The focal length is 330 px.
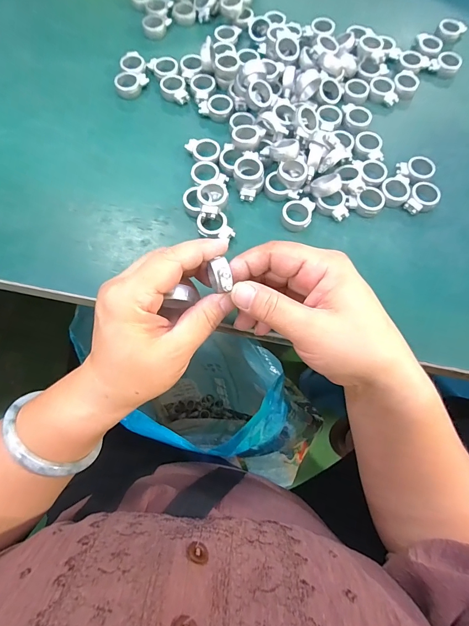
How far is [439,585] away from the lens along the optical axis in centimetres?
19.4

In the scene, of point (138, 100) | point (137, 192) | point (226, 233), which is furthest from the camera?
point (138, 100)

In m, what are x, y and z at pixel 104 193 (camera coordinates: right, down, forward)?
(-0.119, -0.109, 0.309)

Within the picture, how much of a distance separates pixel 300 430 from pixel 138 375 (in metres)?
0.39

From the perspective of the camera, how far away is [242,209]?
30.4 cm

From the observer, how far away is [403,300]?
28.0cm

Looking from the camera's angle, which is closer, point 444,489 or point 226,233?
point 444,489

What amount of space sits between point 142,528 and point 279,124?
0.35 metres

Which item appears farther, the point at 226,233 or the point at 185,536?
the point at 226,233

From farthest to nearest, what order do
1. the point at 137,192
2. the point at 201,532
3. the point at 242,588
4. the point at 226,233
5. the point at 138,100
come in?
1. the point at 138,100
2. the point at 137,192
3. the point at 226,233
4. the point at 201,532
5. the point at 242,588

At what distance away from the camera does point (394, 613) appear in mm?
175

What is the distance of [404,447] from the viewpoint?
0.21m

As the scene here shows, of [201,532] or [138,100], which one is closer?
[201,532]

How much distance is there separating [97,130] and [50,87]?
7.9cm

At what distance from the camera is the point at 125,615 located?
0.507 feet

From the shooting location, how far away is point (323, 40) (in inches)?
13.98

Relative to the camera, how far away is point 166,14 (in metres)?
0.39

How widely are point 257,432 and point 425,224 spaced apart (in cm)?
26.8

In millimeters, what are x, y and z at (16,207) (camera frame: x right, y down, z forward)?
(-193, -93, 298)

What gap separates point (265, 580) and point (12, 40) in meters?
0.55

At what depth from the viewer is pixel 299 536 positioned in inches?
8.93

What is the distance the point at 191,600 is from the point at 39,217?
307 mm

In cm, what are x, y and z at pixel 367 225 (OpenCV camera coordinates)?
(11.8, -7.7, 30.0)
